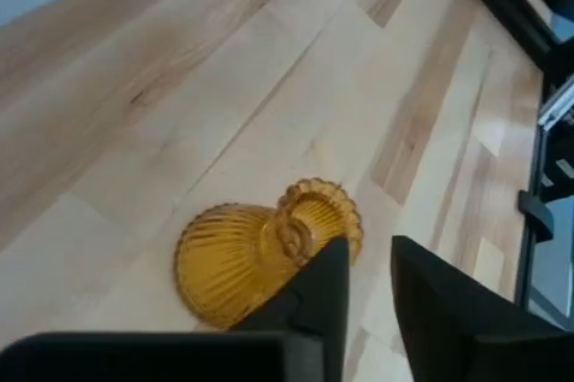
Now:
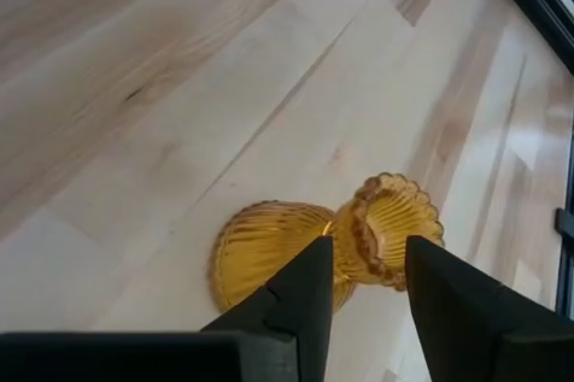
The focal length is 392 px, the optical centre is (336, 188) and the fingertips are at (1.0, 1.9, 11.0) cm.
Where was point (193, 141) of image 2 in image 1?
[186, 137]
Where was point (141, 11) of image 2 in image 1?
[140, 25]
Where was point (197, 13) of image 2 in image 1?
[187, 26]
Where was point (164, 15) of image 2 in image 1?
[160, 28]
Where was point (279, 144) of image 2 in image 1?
[260, 138]
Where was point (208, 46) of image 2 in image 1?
[197, 54]
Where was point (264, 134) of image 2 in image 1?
[248, 129]
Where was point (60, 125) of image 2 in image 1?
[77, 126]
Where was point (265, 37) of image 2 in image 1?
[248, 45]
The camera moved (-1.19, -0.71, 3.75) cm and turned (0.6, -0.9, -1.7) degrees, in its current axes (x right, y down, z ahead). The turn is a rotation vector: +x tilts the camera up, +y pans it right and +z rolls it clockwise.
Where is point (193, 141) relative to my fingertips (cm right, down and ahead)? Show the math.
Same point in image 1: (186, 137)
Lens distortion: small
Corrected for the turn = (186, 137) rotated by (-0.6, 0.9, 1.7) degrees = (195, 137)
Parallax in y = 137 − 141 = -4 px, too small to triangulate
Estimated depth ≈ 20.2 cm
Right of the camera = (x − centre x) × depth / focal length = (193 − 336) × 20.2 / 392 = -7.4 cm
Down from the camera = (y − centre y) × depth / focal length = (141 − 188) × 20.2 / 392 = -2.4 cm
Offset = (right, down, depth) − fingertips = (-7.4, -2.4, 20.2) − (1.0, 1.9, 11.0) = (-8.4, -4.3, 9.2) cm
If I closed now, would that point be between the fingertips? no
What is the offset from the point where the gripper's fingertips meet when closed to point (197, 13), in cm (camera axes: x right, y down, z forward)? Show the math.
Same point in image 1: (187, 26)
Lens distortion: small
Corrected for the turn = (187, 26) rotated by (-0.6, 0.9, 1.7) degrees = (199, 27)
Parallax in y = 27 − 13 = 14 px
Pixels from centre = 27 − 188 = -161 px
Depth = (focal length × move down − pixels from centre × move ahead) / parallax = (392 × (-0.71) − (-161) × 3.75) / 14 = (-278.32 − (-603.75)) / 14 = 325.43 / 14 = 23.2 cm
Right of the camera ≈ -8.4 cm
Down from the camera ≈ -10.5 cm
Offset = (right, down, depth) − fingertips = (-8.4, -10.5, 23.2) − (1.0, 1.9, 11.0) = (-9.4, -12.4, 12.2) cm
If I closed now, would that point be between the fingertips? no
